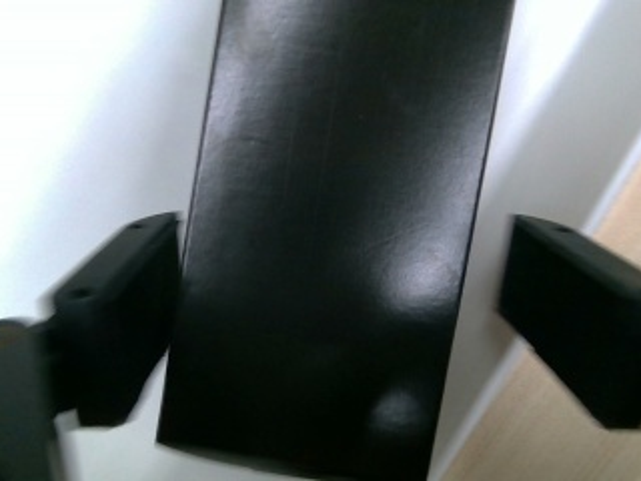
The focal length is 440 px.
<question>Do you see a long black box anywhere? (Y/N)</question>
<answer>Y.</answer>
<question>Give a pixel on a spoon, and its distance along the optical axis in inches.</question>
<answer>Not visible.</answer>
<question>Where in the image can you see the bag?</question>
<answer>No bag in this image.</answer>
